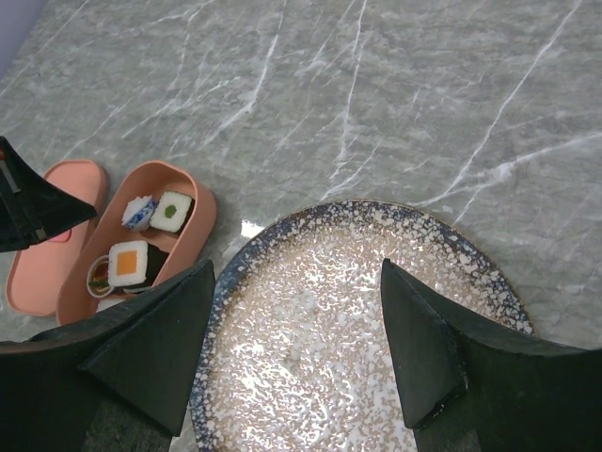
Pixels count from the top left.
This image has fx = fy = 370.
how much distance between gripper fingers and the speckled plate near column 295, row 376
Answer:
7.3 inches
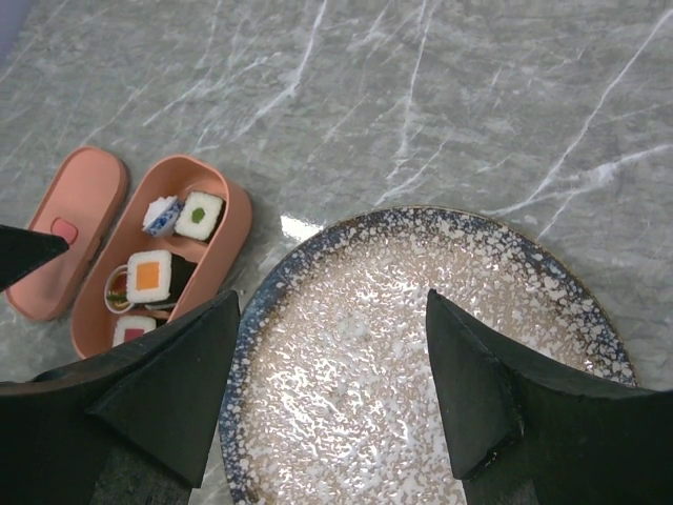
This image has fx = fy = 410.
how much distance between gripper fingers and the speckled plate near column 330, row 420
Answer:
6.8 inches
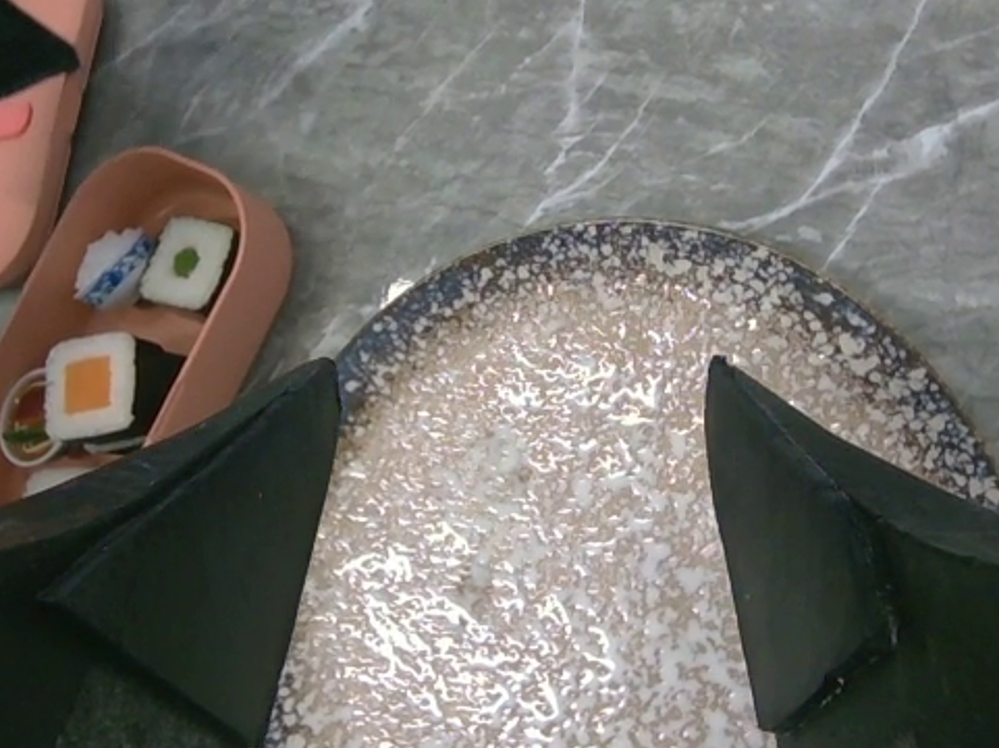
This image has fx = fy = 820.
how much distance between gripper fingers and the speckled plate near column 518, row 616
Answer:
6.9 inches
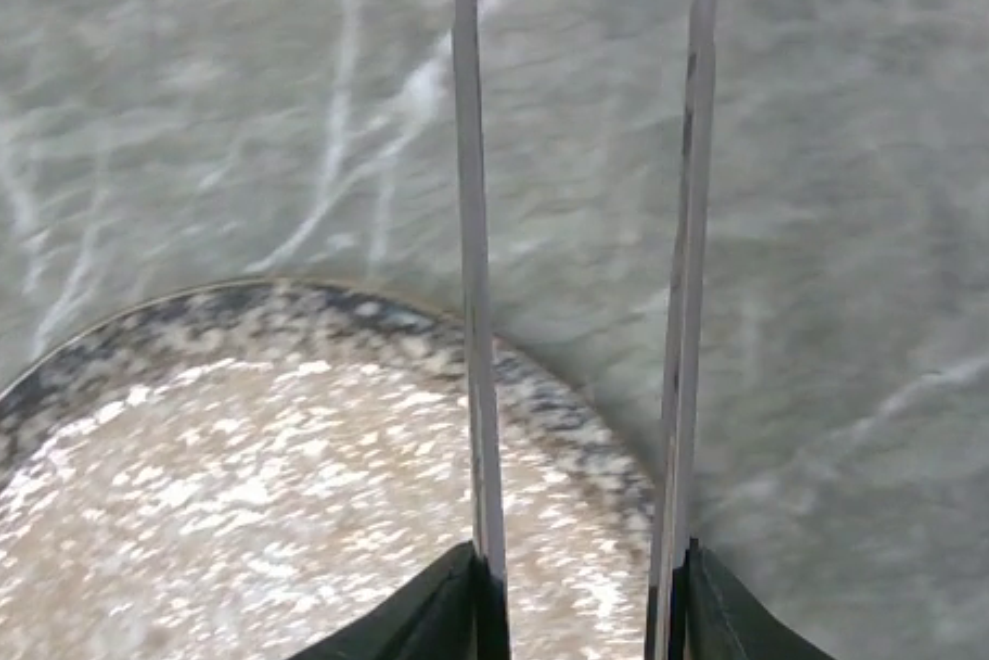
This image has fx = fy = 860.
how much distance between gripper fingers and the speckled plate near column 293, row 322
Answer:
6.1 inches
